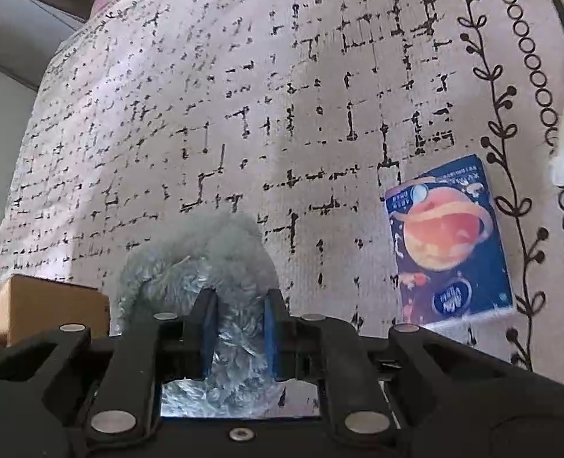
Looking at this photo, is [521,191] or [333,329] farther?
[521,191]

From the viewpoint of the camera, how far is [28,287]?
25.7cm

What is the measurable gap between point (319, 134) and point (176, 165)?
0.424 ft

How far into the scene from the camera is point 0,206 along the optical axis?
1.376m

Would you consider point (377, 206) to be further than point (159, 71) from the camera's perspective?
No

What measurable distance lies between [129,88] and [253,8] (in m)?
0.192

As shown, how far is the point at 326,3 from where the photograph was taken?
288 millimetres

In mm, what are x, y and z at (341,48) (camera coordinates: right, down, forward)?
(41, -118, 267)

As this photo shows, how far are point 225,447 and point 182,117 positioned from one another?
0.324 meters

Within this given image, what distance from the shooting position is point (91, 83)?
517 millimetres

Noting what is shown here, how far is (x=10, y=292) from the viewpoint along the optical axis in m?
0.246

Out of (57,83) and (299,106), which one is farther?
(57,83)

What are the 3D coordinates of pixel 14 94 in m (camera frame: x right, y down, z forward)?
(-1.090, -0.537, 1.465)

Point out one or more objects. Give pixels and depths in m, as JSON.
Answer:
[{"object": "orange planet", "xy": [450, 240], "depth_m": 0.178}]

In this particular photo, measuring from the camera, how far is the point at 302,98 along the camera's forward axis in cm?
27.3

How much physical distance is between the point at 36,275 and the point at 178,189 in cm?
26.6

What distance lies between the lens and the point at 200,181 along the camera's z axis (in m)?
0.309

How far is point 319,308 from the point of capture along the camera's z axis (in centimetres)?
22.8
